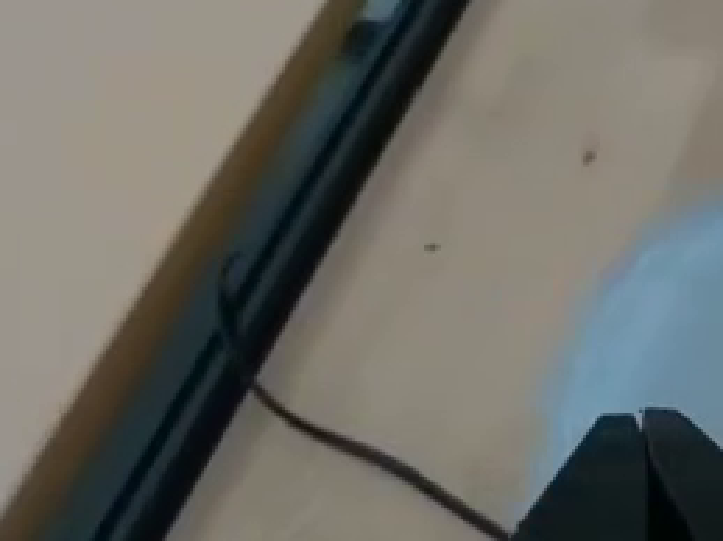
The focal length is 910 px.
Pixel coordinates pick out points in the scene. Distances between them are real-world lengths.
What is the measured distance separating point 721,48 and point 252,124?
22.4 cm

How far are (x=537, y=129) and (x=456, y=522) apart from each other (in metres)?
0.174

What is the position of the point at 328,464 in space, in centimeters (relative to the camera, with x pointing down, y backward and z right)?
(7.5, -35.8, -1.2)

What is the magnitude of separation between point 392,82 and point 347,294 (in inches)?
4.10

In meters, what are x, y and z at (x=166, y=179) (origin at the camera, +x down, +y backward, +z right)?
(-0.043, -0.464, -0.090)

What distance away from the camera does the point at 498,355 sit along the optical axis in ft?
1.147

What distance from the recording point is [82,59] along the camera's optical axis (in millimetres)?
530

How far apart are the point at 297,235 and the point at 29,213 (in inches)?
6.27

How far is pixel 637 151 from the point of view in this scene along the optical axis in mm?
368

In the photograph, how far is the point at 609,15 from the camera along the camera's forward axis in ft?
1.338

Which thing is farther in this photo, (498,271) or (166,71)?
(166,71)

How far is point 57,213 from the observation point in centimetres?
48.1

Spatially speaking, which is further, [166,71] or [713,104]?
[166,71]

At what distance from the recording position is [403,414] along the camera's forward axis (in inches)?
13.95

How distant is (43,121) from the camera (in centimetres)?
51.8

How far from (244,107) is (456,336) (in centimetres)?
17.6

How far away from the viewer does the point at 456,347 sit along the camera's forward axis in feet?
1.178

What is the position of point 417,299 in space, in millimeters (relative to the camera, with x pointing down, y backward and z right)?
(12, -377, 24)

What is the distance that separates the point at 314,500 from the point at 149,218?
171mm

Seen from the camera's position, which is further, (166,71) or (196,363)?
(166,71)

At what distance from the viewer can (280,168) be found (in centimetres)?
43.6
